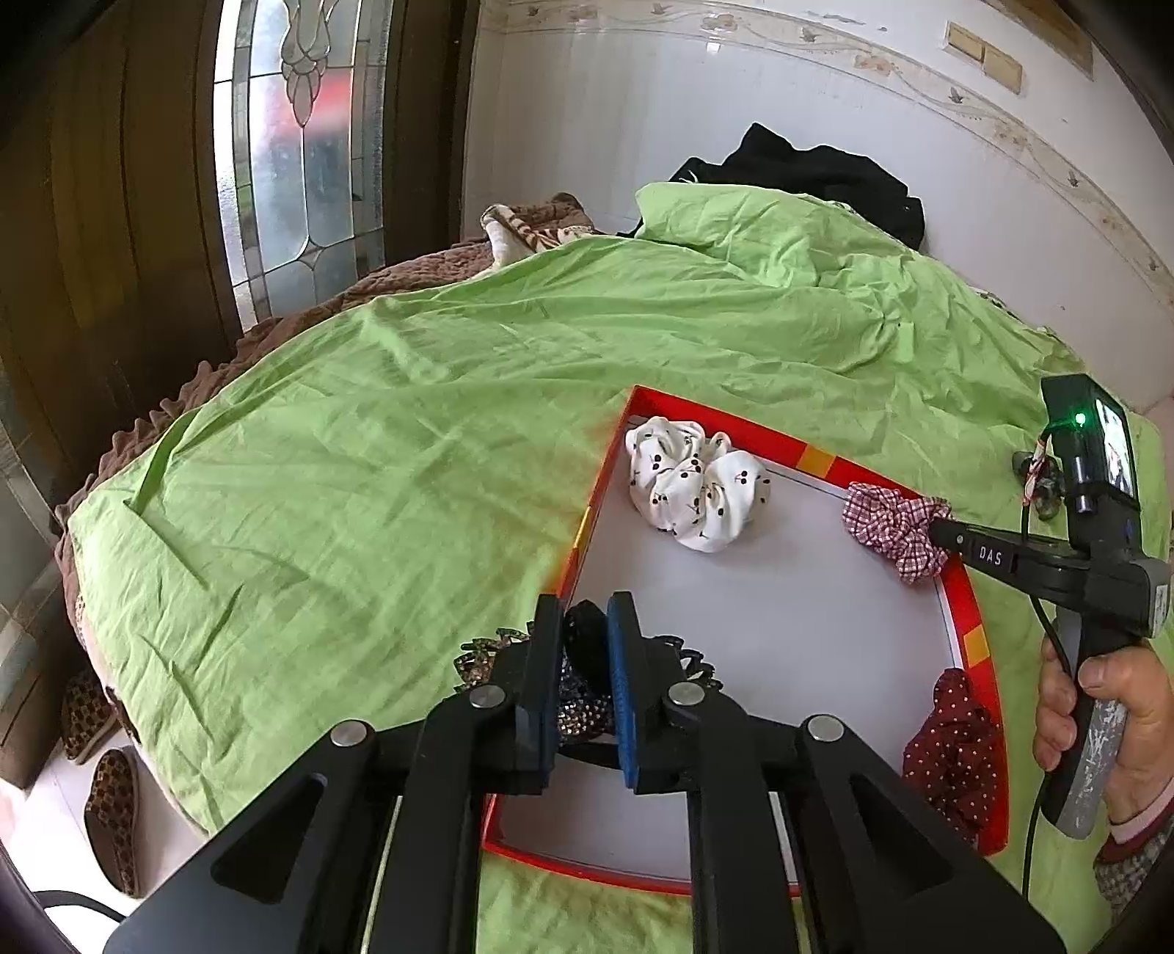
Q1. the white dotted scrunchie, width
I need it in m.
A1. 0.079

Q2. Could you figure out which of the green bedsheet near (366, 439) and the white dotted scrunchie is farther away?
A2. green bedsheet

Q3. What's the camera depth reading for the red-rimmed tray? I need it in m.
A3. 0.226

